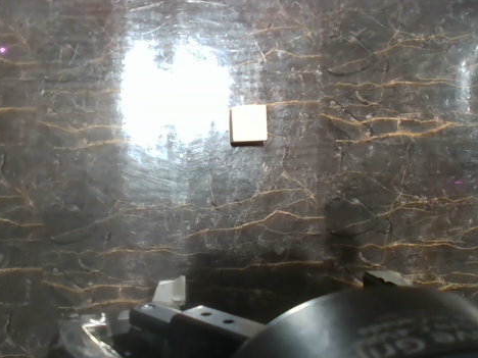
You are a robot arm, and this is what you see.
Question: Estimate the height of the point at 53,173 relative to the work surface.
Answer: It's 0mm up.

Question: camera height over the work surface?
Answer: It's 423mm up.

